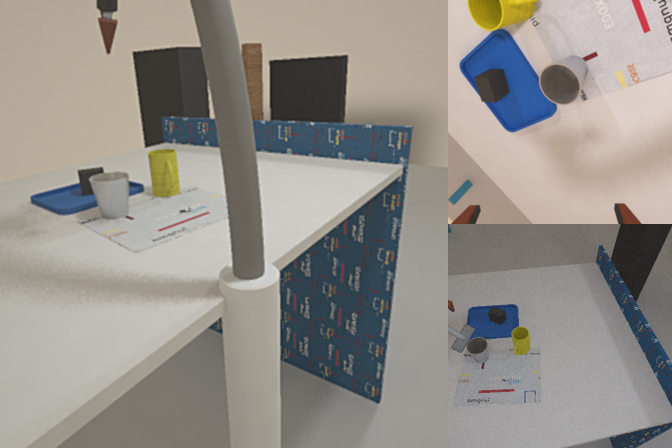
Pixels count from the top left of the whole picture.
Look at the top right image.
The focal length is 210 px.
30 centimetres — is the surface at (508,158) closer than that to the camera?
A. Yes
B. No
B. No
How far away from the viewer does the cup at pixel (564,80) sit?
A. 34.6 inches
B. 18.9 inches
B. 18.9 inches
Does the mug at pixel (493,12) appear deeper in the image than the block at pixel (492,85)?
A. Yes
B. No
B. No
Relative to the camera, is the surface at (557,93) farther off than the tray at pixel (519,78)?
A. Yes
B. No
B. No
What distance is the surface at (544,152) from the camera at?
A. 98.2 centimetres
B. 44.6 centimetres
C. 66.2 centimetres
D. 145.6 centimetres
C. 66.2 centimetres
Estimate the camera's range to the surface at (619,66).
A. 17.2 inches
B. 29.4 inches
A. 17.2 inches
